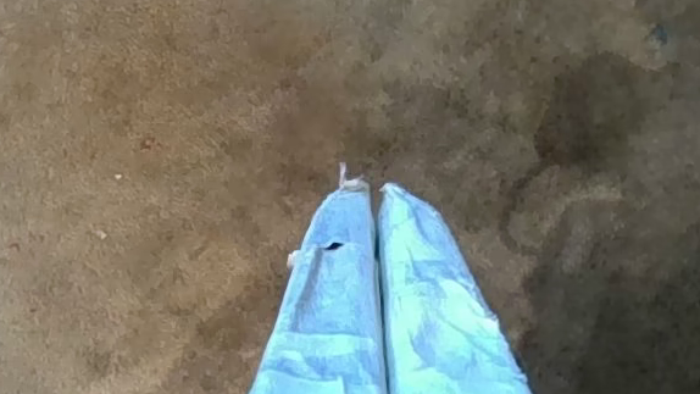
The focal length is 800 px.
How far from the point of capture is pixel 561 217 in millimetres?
574

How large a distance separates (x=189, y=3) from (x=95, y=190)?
5.93 inches

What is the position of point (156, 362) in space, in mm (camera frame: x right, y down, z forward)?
(-141, 121, 558)

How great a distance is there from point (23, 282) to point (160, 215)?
0.11 m

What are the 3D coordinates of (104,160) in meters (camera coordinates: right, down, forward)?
(-0.178, -0.026, 0.560)

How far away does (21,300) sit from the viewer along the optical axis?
55.5 cm

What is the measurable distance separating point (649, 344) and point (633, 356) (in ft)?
0.05

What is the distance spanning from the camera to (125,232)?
0.56 m

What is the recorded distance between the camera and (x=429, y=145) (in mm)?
571

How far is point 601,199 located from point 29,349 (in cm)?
42.7

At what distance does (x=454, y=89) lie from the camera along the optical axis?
1.881 ft

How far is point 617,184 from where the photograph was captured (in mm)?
577

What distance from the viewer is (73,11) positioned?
56.3cm

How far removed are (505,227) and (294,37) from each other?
7.99 inches

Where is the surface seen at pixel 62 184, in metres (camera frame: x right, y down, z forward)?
(-0.208, -0.008, 0.559)

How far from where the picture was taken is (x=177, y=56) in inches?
22.27

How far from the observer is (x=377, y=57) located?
1.875 ft

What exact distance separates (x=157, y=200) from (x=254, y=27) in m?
0.14
